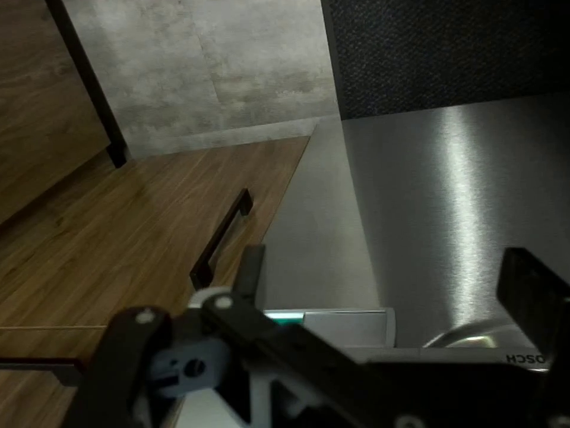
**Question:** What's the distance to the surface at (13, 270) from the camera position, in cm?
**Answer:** About 73.1 cm.

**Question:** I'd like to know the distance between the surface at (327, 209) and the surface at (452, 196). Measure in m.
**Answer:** Somewhere around 0.172 m.

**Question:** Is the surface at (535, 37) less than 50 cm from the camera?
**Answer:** Nope

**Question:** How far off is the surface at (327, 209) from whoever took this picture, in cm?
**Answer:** About 62.5 cm.

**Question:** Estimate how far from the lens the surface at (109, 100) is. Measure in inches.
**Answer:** Its depth is about 45.0 in.

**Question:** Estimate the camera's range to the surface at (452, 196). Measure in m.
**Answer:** That's 0.578 m.

